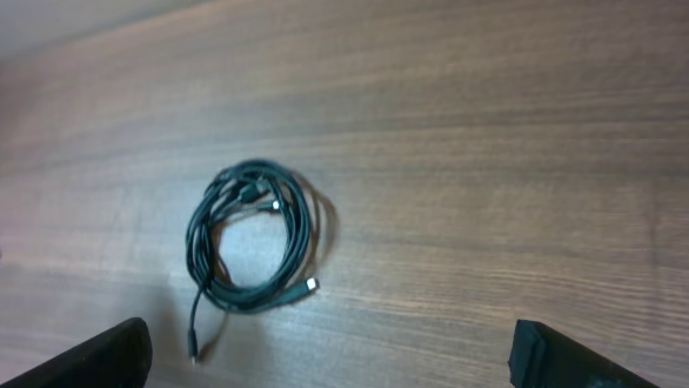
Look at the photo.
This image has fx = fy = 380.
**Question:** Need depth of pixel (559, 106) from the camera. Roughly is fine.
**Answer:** 29 cm

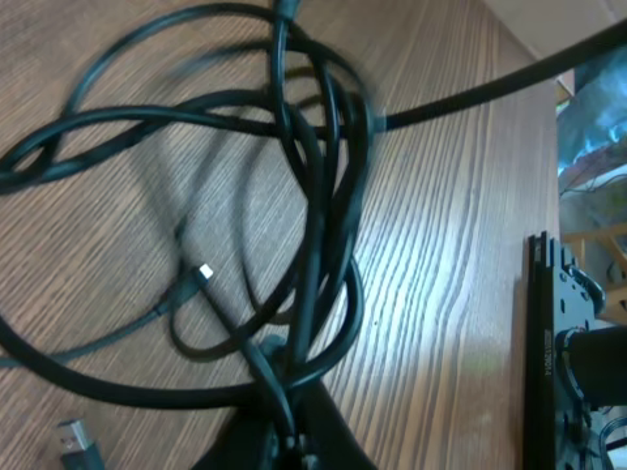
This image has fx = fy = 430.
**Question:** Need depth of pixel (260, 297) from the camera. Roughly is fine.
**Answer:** 26 cm

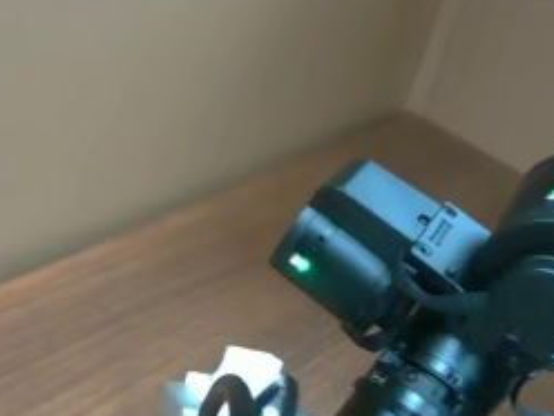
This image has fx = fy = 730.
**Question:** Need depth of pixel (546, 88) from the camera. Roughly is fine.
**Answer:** 96 cm

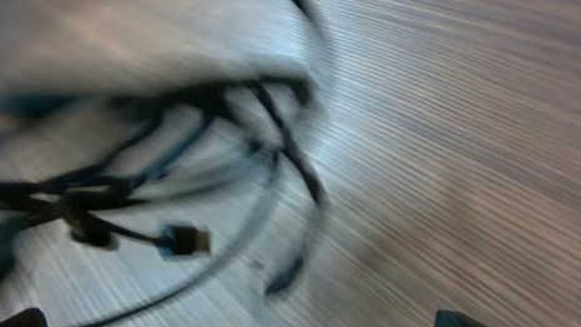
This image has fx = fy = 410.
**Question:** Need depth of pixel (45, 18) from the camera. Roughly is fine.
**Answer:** 42 cm

